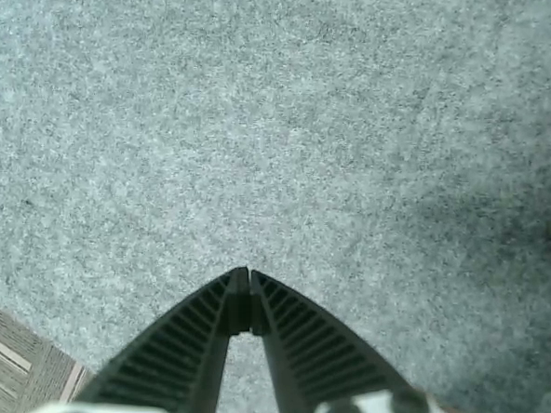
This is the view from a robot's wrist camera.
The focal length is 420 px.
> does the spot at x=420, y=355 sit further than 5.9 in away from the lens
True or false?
True
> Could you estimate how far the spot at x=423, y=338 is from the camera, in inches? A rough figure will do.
About 9 in
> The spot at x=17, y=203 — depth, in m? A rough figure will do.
About 0.30 m
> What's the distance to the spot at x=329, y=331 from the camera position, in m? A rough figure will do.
About 0.10 m
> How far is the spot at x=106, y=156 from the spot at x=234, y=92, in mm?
About 97 mm
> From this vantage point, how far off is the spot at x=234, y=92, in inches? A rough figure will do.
About 10 in
